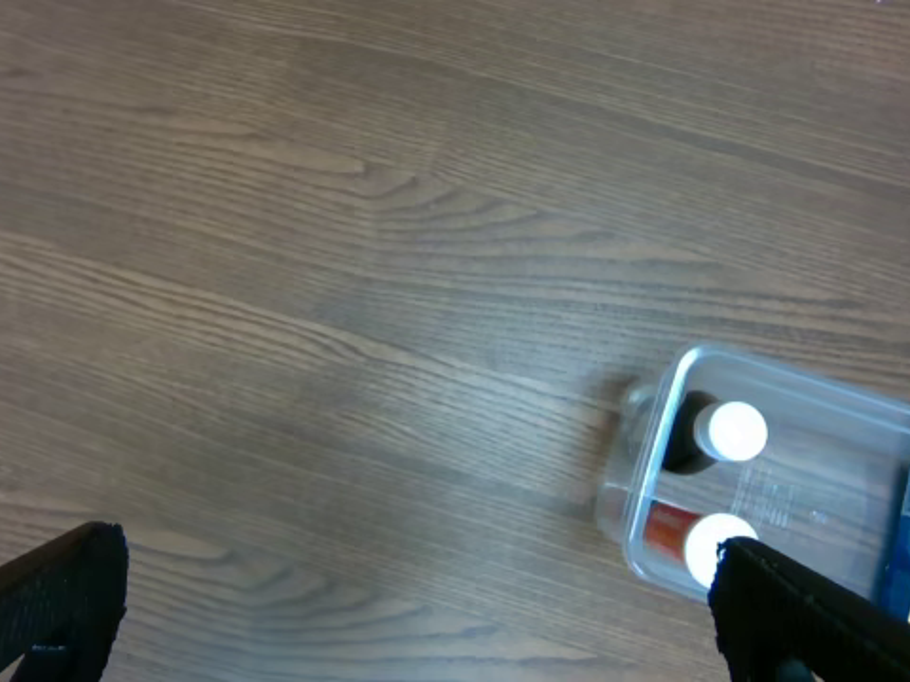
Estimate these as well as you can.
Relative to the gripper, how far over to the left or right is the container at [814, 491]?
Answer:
27.3 centimetres right
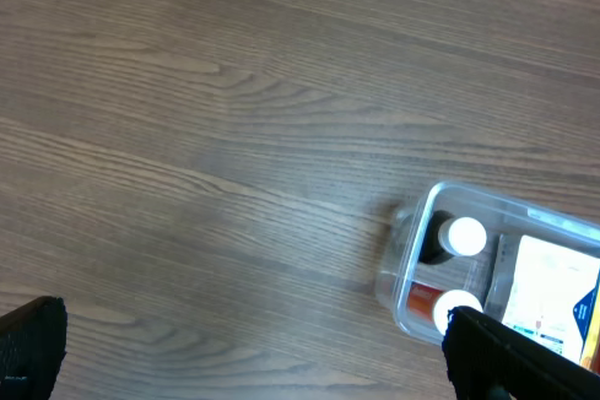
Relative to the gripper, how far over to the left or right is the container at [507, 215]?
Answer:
23.3 centimetres right
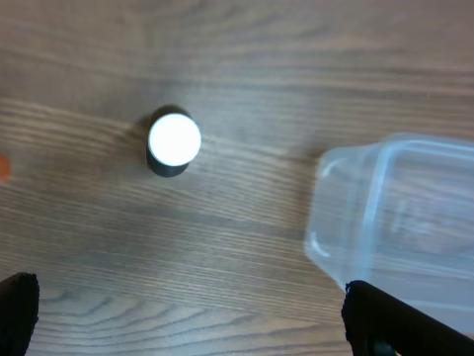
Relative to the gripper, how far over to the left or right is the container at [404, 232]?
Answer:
22.1 centimetres right
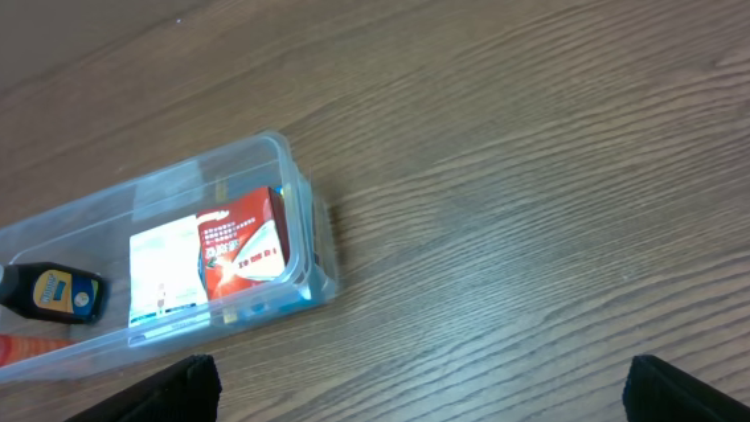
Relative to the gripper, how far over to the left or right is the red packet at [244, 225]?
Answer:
14.4 centimetres left
